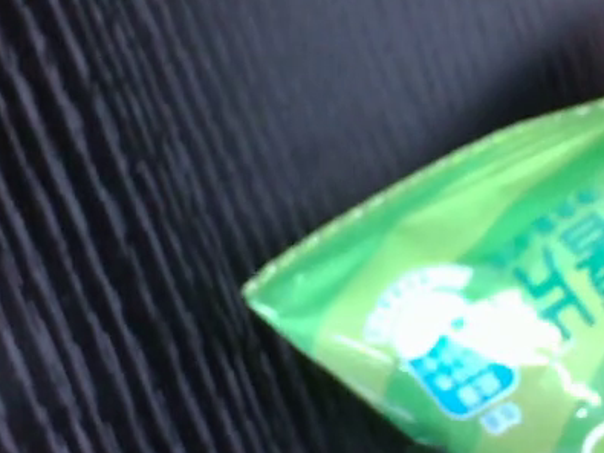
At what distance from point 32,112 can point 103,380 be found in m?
0.04

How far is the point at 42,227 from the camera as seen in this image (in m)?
0.15

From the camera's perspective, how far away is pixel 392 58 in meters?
0.17

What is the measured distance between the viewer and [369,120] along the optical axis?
16.7 centimetres

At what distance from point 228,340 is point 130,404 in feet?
0.06

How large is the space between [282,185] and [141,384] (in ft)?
0.14

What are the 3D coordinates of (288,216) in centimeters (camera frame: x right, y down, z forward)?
(-0.2, -0.2, 16.1)

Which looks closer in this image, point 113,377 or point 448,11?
point 113,377

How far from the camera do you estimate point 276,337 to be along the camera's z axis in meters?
0.16

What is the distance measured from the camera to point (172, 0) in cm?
15.9

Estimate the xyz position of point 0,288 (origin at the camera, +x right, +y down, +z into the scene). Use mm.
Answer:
(-47, 10, 146)

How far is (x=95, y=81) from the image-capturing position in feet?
0.50

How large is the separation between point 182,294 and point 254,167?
2.5 cm

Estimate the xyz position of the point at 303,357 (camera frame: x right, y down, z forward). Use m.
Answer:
(0.000, 0.023, 0.159)

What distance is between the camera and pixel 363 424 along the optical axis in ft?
0.53

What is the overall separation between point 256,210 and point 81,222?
0.03 meters

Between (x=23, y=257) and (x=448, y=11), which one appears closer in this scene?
(x=23, y=257)

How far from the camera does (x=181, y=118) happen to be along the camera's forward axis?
0.16 m

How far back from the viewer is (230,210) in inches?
6.21
